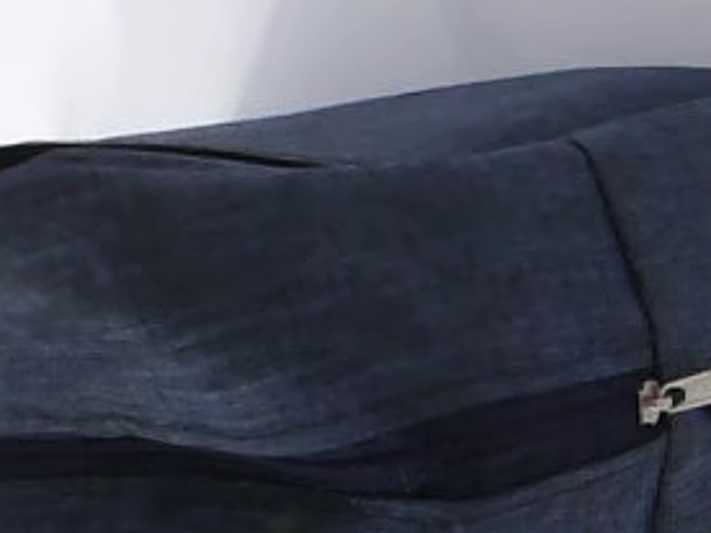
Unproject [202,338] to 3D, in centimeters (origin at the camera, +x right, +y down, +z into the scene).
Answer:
(-2.2, 1.0, 18.5)

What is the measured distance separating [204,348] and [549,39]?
17.0 centimetres

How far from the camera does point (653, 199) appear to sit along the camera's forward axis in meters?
0.240

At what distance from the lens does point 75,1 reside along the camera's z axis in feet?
1.573

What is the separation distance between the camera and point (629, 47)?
1.001ft

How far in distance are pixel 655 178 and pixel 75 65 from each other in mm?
296

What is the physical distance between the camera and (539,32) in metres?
0.325

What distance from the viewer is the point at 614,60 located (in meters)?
0.309

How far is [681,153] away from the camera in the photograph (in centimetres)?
24.7

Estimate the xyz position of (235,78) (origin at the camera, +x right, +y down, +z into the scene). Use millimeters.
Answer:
(-38, -60, 420)

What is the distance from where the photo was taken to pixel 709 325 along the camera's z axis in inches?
9.60

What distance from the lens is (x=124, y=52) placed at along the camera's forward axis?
18.21 inches

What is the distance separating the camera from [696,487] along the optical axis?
0.793 ft

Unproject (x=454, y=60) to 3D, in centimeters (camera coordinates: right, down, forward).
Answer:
(2.7, -5.6, 34.8)

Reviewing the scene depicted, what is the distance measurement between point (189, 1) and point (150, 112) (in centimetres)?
4.5
